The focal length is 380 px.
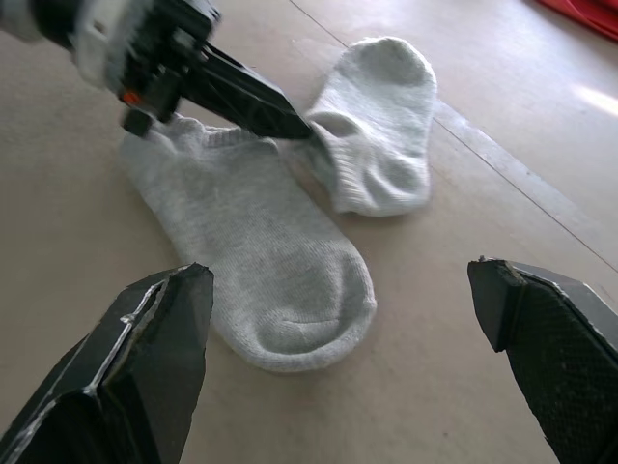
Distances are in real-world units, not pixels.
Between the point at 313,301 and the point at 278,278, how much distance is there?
20mm

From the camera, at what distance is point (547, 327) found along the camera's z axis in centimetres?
7.2

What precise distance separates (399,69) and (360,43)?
3.3 cm

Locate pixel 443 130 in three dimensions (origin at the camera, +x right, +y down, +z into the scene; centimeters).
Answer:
(8.8, -6.7, 24.7)

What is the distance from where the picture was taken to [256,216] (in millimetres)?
194

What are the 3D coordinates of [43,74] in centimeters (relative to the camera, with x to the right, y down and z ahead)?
(-17.7, -10.4, 24.7)

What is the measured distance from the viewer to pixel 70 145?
0.21 m

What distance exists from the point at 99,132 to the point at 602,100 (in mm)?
347

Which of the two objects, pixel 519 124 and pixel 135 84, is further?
pixel 519 124

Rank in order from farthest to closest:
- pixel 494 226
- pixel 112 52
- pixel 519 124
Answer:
pixel 519 124
pixel 494 226
pixel 112 52

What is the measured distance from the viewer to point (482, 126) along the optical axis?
0.25m

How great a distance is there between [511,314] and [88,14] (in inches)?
7.76

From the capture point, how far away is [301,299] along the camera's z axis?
0.556 ft

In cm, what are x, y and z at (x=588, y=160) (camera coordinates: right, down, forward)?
(17.8, -4.5, 23.7)

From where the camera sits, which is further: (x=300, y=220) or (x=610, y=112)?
(x=610, y=112)

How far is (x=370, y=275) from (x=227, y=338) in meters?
0.07

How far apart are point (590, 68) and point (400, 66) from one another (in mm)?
167

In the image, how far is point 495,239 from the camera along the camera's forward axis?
0.20 meters

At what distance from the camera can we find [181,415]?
7.2cm

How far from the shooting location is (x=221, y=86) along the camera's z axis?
0.19 metres

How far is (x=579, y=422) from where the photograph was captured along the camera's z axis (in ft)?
0.21

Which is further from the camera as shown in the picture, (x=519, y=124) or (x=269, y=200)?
(x=519, y=124)

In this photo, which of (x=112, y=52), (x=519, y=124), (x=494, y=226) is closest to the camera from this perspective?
(x=112, y=52)
